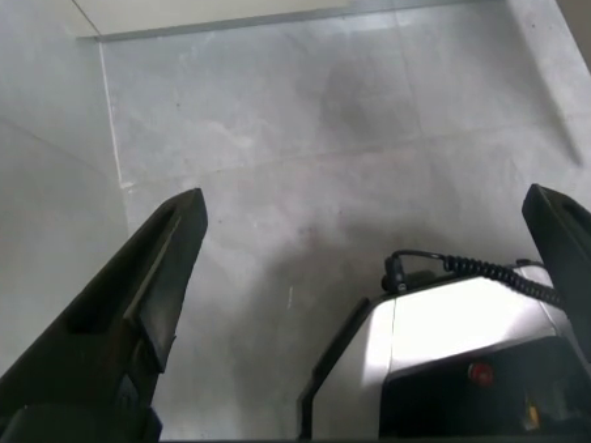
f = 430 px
### At what distance from the camera does the spot at pixel 309,35 appear, in inches? Number only.
31.5

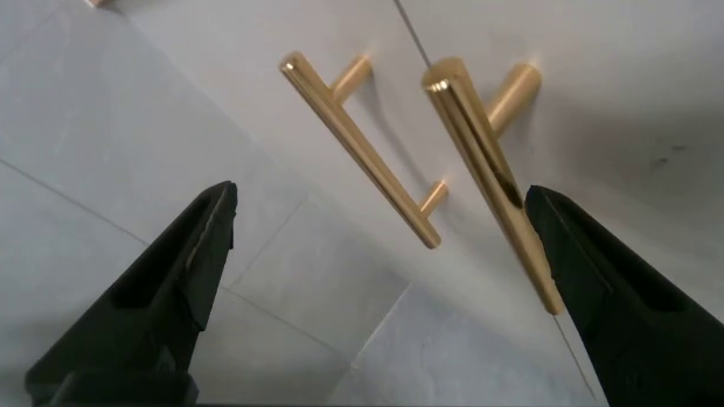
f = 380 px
### At what distance from the camera does the spot at pixel 292,379 appear, in inches? Number only.
30.0

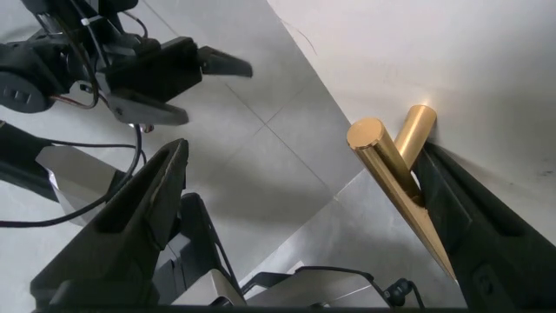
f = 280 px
### At what distance from the camera does the spot at pixel 162,21 appear, in inches? Number only.
21.2

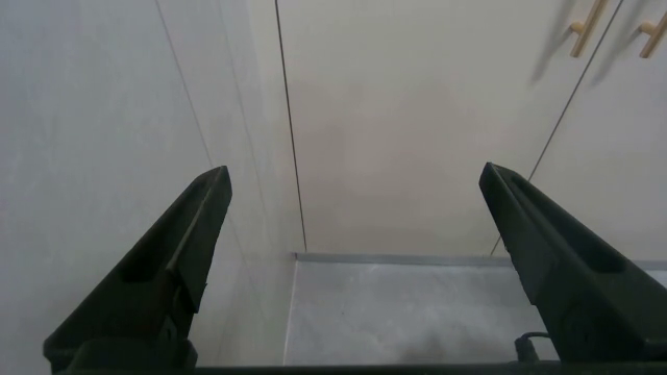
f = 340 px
### At what distance from the camera does the spot at pixel 299,284 appear, in inches? Number only.
31.0

